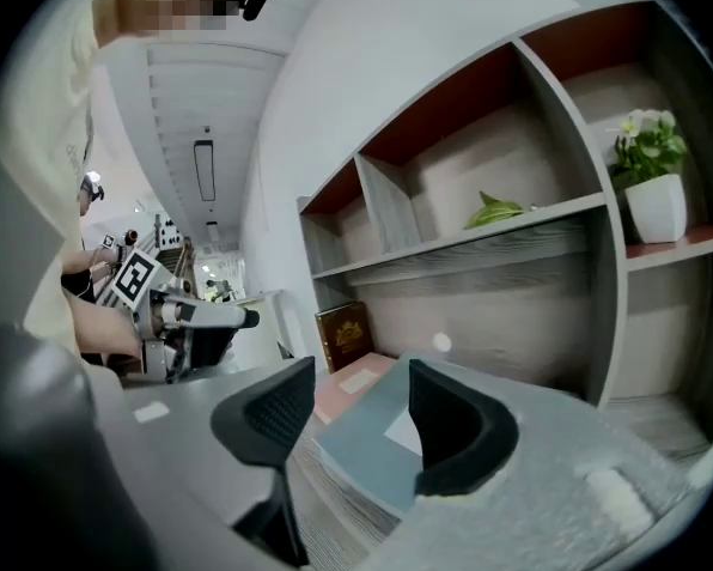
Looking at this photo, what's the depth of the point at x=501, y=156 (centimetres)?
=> about 20.6 cm
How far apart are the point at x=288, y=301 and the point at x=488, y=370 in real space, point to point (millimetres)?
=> about 1278 mm
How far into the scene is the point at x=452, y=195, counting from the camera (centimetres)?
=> about 29.8 cm
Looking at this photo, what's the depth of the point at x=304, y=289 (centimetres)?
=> about 101.0 cm
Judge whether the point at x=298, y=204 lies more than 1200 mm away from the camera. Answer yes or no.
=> no
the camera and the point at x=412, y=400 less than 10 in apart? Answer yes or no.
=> yes
